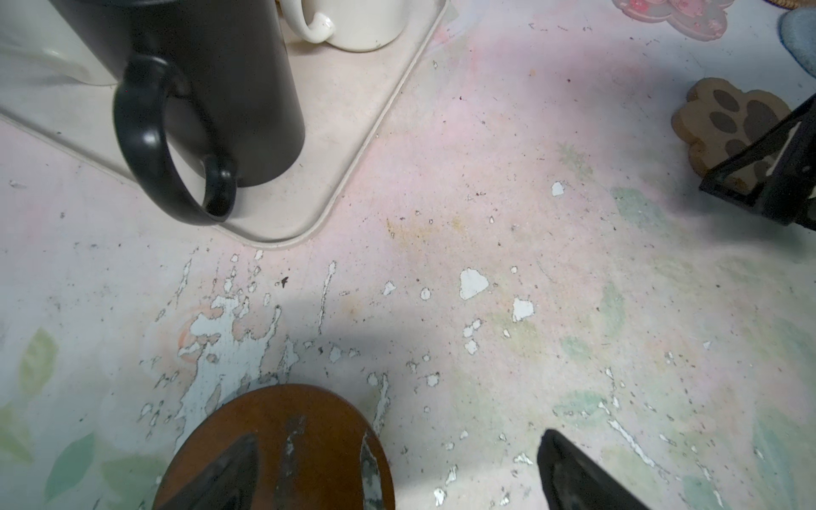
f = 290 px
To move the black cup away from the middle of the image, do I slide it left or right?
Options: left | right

left

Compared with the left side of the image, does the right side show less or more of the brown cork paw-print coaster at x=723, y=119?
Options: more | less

more

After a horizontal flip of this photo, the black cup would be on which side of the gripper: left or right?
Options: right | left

right

